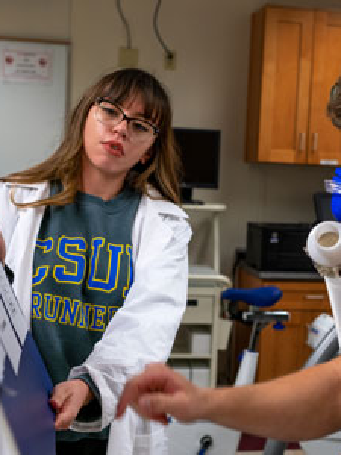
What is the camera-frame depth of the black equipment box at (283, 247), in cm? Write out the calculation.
Edge pixels: (245, 260), (310, 260)
Actual size across the line of sight ≈ 36.4 cm
Size in pixels = 310 − 245 = 65 px
Focal length ≈ 740 px
Depth = focal length × actual size ÷ size in pixels = 740 × 36.4 ÷ 65 = 414.4 cm
